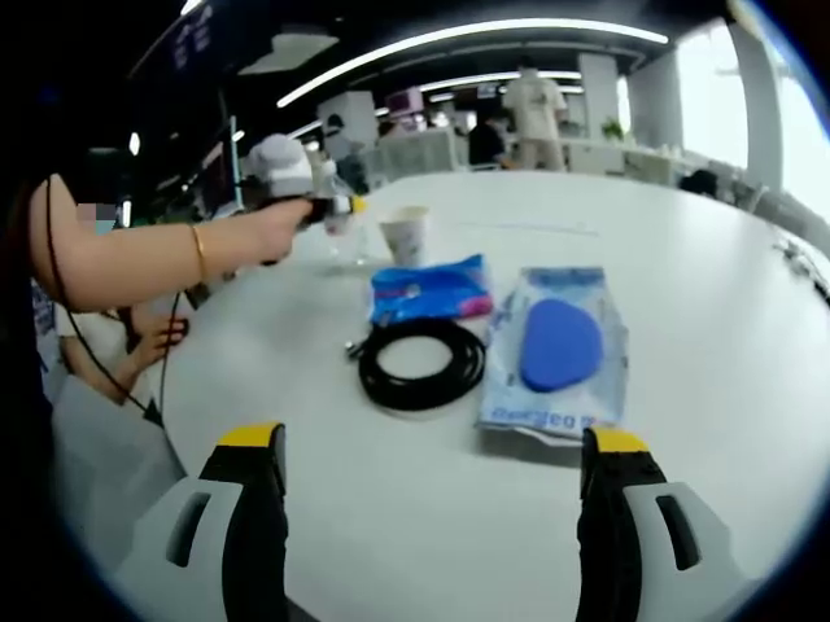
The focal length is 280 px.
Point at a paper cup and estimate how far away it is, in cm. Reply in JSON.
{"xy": [406, 233], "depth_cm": 34.0}
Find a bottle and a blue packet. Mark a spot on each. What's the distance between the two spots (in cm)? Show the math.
Bottle: at (340, 214), depth ≈ 33.1 cm
Blue packet: at (431, 290), depth ≈ 30.8 cm
Difference across the image ≈ 15.6 cm
Depth difference = 33.1 - 30.8 = 2.3 cm
Total distance = √(difference across the image² + depth difference²) = √(15.6² + 2.3²) = 15.8 cm
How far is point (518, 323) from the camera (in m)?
0.255
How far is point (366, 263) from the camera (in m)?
0.440
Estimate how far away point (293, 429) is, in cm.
20.3
